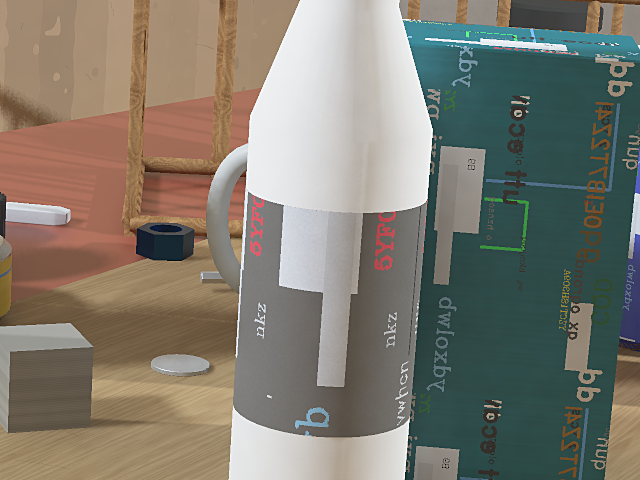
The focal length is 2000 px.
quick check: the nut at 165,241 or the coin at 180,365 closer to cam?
The coin.
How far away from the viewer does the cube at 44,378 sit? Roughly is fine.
750 millimeters.
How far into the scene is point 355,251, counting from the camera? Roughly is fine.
635 millimeters.
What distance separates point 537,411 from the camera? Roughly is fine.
704 millimeters.
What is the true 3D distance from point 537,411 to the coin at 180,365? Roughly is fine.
190 millimeters.
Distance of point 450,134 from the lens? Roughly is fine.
683 millimeters.
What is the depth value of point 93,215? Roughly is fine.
1101 millimeters.
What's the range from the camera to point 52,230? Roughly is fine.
1062 millimeters.
